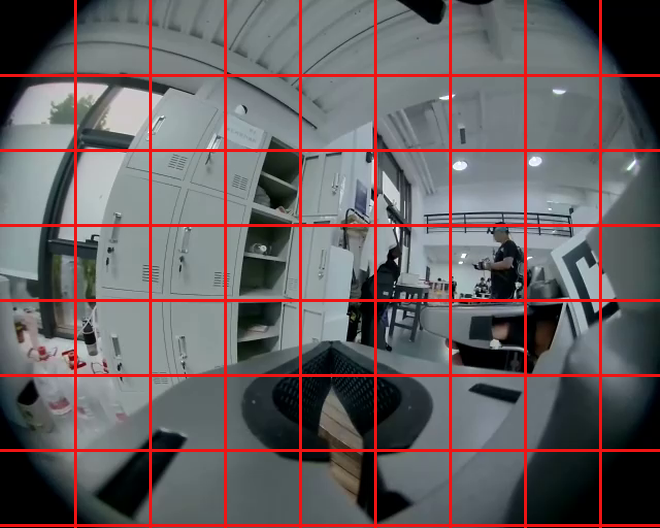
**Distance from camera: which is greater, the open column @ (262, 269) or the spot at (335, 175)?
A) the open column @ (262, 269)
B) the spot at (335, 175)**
A

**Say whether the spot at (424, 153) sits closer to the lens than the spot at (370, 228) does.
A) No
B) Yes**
A

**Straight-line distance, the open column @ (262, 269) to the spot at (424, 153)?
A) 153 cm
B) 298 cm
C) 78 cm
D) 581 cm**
D

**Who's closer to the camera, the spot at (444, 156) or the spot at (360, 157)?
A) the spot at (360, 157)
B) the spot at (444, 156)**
A

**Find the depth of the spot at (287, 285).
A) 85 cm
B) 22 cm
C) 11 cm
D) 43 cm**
A

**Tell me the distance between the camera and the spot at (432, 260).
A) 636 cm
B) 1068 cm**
A

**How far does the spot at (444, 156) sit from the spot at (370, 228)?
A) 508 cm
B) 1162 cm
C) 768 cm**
A

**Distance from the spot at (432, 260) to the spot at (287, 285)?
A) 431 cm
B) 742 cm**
B

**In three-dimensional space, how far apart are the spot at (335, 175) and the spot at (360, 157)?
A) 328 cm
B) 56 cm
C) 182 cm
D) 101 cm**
C

